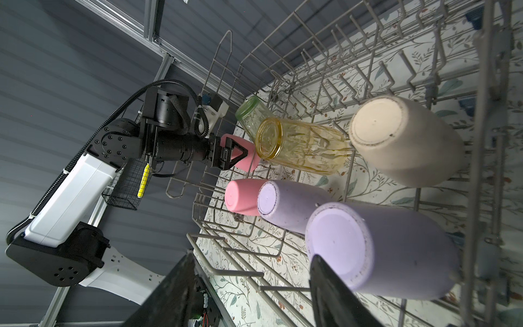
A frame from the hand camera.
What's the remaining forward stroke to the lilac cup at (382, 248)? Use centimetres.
About 1.9 cm.

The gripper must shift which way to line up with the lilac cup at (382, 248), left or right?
The answer is right.

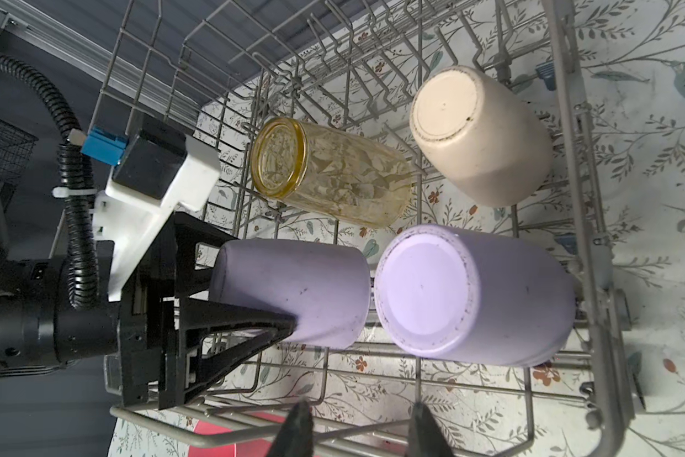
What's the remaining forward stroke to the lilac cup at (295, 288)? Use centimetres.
About 14.6 cm.

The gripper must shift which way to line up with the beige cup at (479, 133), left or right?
The answer is right.

